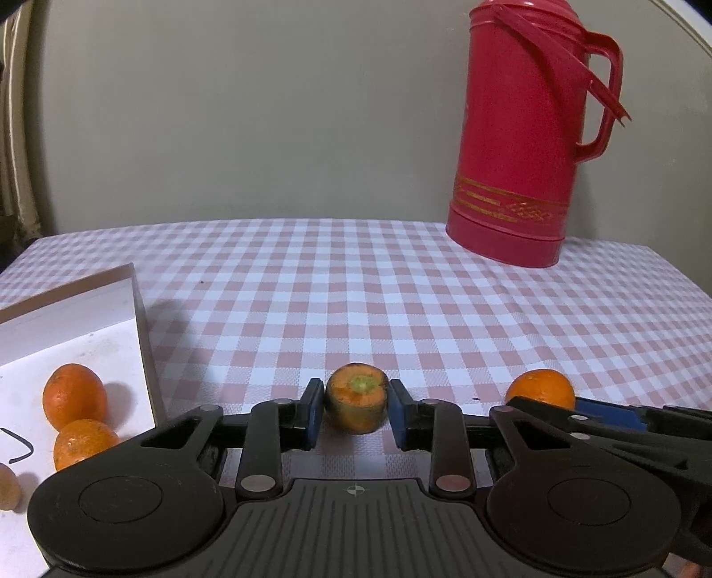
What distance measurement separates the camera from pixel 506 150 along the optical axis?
11.16 inches

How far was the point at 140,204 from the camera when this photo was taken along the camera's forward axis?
420mm

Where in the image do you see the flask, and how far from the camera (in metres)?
[529, 132], 0.261 metres

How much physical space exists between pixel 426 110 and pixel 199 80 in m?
0.308

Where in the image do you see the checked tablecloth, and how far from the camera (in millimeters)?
[356, 289], 275 millimeters

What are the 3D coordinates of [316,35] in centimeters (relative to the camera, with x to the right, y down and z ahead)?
(-4.9, -34.3, 31.5)

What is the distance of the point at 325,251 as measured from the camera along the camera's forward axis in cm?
33.0

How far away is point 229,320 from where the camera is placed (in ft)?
0.754

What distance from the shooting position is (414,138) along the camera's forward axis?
1.295ft

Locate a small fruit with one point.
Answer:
(8, 491)

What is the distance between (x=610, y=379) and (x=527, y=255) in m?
0.175

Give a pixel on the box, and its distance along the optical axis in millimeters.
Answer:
(89, 328), 194 millimeters

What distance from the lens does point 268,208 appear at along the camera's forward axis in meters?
0.440

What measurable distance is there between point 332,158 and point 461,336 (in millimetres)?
300

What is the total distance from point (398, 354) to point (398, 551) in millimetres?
169

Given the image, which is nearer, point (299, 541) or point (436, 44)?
point (299, 541)

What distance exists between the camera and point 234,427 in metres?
0.090

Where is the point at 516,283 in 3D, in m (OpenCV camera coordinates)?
(0.156, -0.022, 0.298)

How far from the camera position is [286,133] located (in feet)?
1.266

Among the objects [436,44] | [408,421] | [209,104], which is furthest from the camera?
[209,104]

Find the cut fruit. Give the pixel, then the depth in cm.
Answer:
(356,403), 14.1 cm

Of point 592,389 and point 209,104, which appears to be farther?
point 209,104
